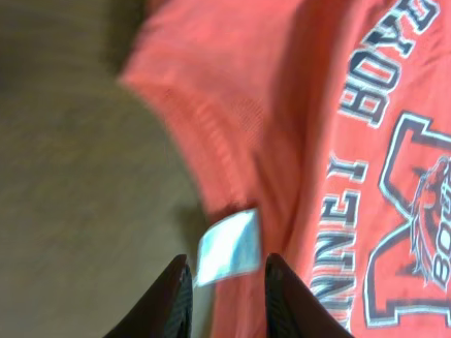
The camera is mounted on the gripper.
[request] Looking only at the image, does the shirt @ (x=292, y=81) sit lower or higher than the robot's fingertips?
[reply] higher
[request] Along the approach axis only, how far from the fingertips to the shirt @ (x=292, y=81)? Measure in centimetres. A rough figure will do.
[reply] 11
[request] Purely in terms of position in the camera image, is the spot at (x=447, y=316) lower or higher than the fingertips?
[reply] lower
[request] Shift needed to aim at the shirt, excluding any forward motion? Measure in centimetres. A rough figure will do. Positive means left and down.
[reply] -3, -3
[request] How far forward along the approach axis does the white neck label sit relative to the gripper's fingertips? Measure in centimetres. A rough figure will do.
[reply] 6
